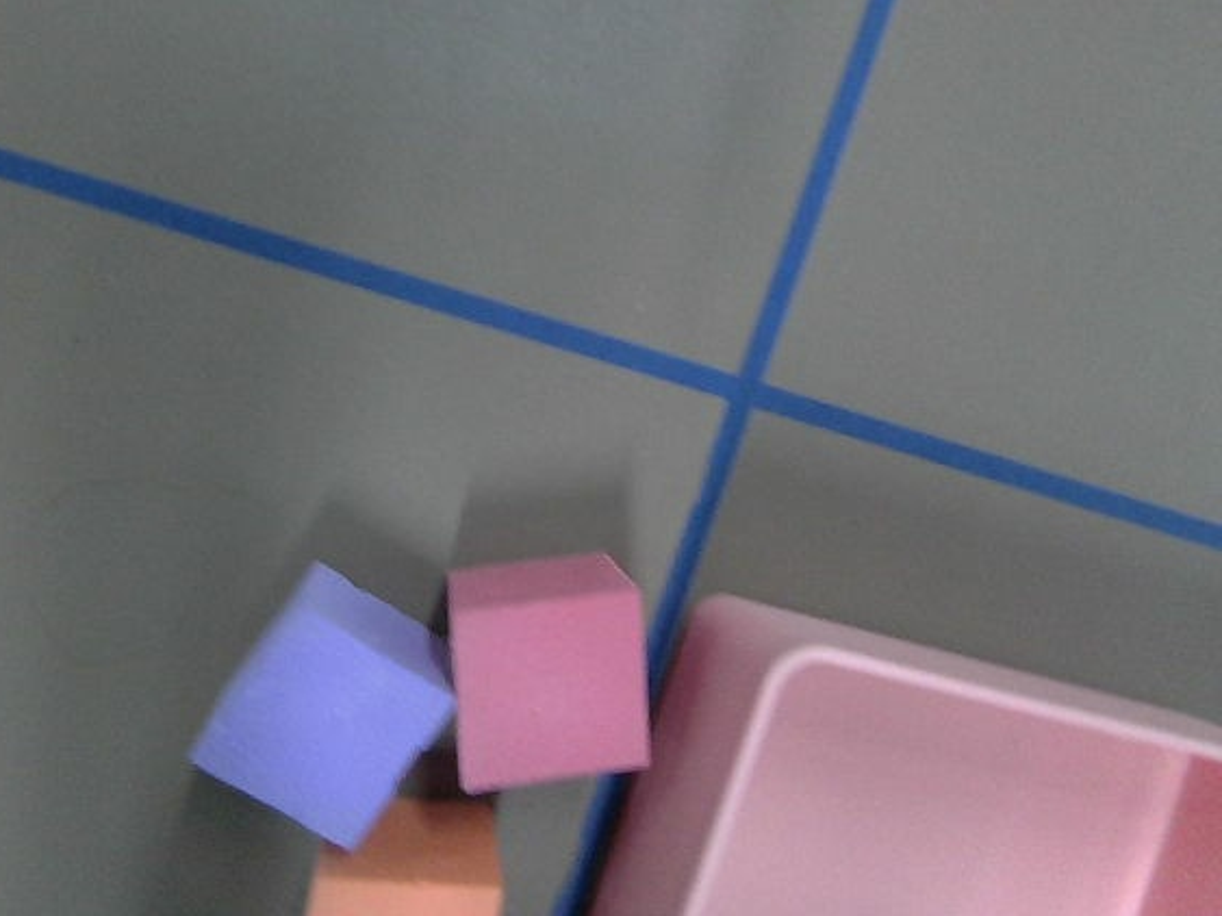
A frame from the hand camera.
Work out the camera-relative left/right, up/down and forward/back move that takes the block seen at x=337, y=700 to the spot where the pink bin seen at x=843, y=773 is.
right 18.2 cm; down 5.4 cm; forward 8.1 cm
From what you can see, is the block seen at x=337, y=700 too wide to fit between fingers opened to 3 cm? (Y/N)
Y
